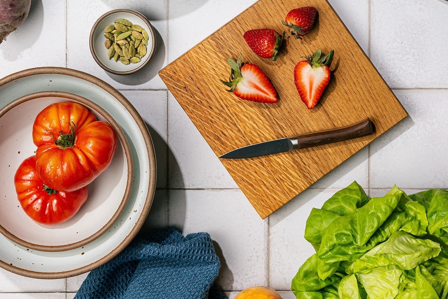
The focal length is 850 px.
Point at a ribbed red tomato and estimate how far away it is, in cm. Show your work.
Location: (71, 145)
Edge pixels: (65, 102), (77, 188)
Size in pixels = sqrt((77 - 65)^2 + (188 - 102)^2) = 87 px
Physical size ≈ 9.5 cm
Distance = focal length * physical size / size in pixels = 850 * 9.5 / 87 = 92.8 cm
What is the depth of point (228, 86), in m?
0.98
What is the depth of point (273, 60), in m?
0.99
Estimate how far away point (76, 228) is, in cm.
97.8
